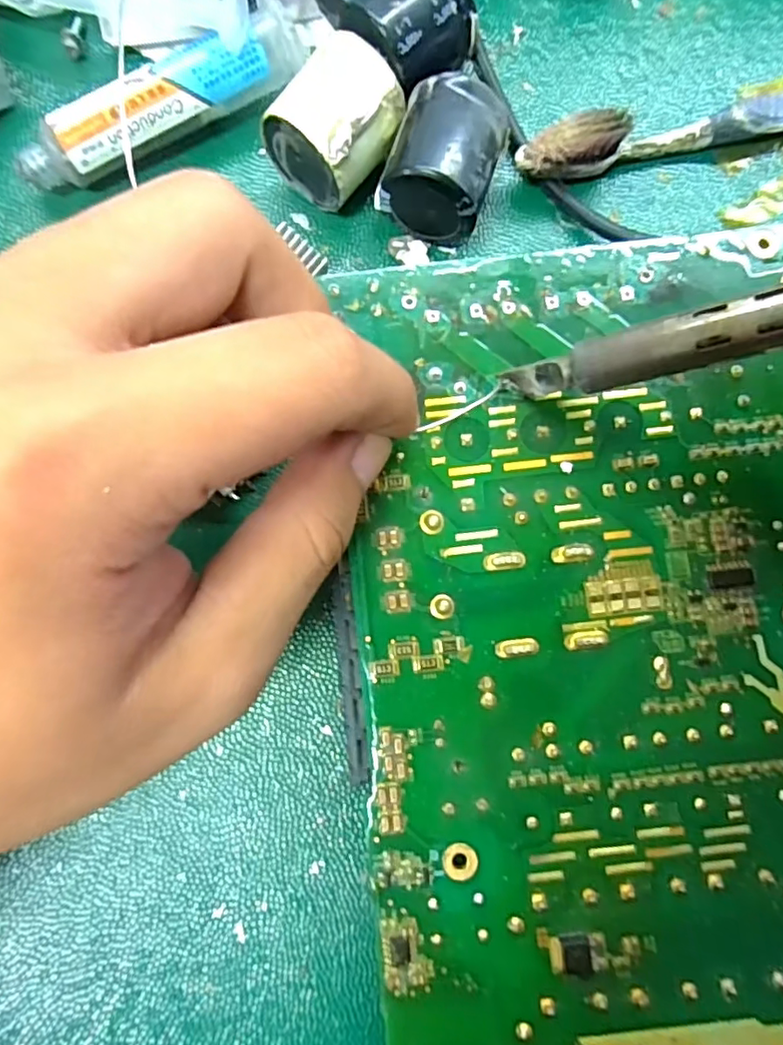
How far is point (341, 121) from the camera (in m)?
0.152
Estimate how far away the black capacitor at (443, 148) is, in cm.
16.5
